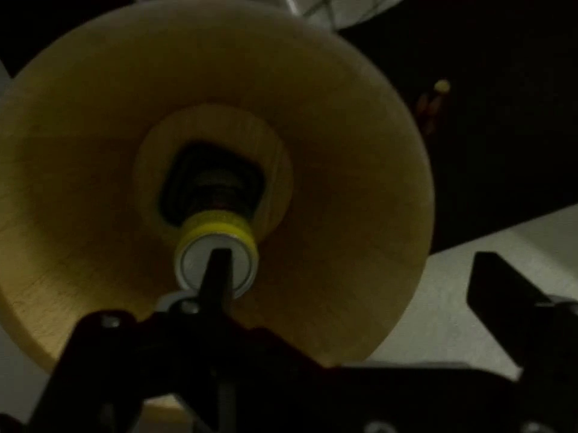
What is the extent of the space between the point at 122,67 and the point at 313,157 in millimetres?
182

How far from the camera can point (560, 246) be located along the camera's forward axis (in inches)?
20.06

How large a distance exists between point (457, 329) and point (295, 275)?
17.9 cm

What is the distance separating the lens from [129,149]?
39.2 cm

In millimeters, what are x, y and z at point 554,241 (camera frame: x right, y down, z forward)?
(296, 28, 511)

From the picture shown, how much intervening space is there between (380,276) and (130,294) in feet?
0.709

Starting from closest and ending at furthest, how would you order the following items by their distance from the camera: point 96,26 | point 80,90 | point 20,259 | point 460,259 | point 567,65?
1. point 96,26
2. point 80,90
3. point 20,259
4. point 567,65
5. point 460,259

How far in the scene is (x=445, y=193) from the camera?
0.485 m

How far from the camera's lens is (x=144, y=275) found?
0.408 metres

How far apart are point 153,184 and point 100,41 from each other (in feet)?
0.624

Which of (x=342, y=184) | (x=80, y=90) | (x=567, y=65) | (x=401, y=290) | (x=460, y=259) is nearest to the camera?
(x=80, y=90)

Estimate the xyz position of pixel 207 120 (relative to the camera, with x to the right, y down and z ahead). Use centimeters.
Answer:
(-7.5, -8.8, 40.3)

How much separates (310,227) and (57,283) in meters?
0.222

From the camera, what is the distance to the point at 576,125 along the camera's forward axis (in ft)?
1.558

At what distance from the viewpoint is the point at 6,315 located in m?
0.291

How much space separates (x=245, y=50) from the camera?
0.896ft

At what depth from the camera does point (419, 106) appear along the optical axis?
1.445ft

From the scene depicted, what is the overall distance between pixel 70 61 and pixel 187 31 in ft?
0.219

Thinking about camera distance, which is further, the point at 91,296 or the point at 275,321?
the point at 275,321

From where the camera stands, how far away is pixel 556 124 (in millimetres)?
472

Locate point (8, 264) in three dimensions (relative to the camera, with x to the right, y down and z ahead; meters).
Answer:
(-0.189, 0.032, 0.288)

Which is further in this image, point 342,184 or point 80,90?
point 342,184

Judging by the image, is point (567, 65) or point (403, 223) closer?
point (403, 223)
